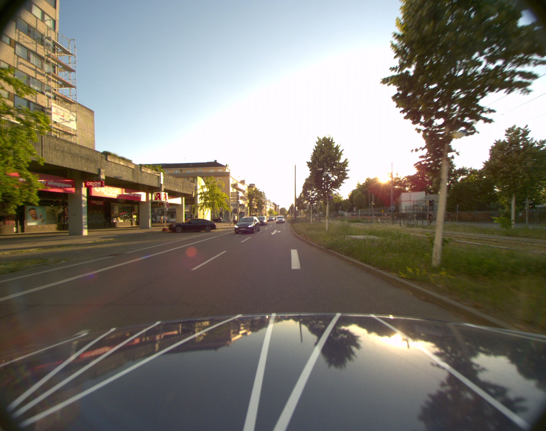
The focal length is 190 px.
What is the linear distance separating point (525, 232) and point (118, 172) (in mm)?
28989

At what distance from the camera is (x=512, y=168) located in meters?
13.0

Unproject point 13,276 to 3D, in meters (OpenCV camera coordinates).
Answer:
(-8.19, 1.86, 6.02)

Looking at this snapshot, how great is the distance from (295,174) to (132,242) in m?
24.5

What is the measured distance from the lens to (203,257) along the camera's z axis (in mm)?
8106

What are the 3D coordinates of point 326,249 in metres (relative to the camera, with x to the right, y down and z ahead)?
(2.07, 1.26, 7.54)

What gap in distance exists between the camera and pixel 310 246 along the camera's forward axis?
9.34m

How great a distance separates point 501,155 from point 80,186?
3111cm

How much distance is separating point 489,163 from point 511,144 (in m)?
1.52

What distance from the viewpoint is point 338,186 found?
14.2 meters

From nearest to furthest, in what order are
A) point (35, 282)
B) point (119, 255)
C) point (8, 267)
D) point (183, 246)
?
point (35, 282) → point (8, 267) → point (119, 255) → point (183, 246)

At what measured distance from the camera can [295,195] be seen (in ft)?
104

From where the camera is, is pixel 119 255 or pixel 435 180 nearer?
pixel 435 180

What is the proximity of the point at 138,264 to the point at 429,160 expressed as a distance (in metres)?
9.91

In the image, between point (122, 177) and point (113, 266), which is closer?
point (113, 266)

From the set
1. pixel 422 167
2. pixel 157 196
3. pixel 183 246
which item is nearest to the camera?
pixel 422 167

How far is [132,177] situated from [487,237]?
90.5 feet

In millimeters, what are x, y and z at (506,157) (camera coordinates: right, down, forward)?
(15970, -4119, 13173)

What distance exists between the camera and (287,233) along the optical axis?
662 inches

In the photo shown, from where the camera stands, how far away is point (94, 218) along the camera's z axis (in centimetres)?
2145

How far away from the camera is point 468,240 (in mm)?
10571

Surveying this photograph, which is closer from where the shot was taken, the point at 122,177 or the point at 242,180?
the point at 122,177

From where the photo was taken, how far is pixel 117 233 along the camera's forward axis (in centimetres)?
1793
